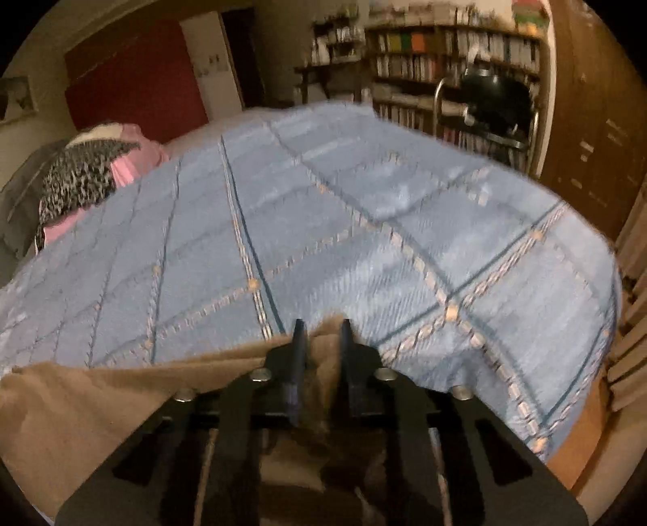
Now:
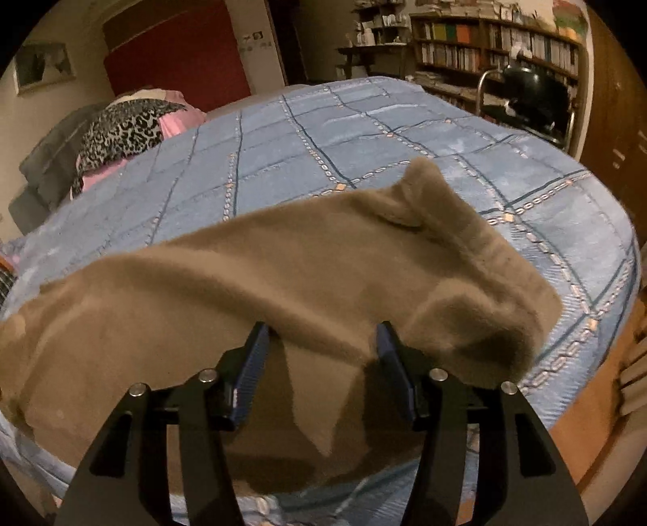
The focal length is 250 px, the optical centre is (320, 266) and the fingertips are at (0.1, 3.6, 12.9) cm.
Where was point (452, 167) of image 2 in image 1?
[383, 247]
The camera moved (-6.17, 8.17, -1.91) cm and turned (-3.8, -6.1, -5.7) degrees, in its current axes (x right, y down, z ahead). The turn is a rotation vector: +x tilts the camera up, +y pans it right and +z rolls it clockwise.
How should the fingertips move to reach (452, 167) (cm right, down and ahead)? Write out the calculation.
Match in image 1: (383, 247)
Lens distortion: too large to triangulate
Estimated depth ≈ 23.3 cm
Right of the camera ≈ 14.6 cm
Down from the camera ≈ -10.9 cm
Offset = (right, down, depth) - fingertips = (14.6, -10.9, 23.3) - (0.1, 3.6, 12.9) = (14.5, -14.5, 10.4) cm
Between the fingers? no
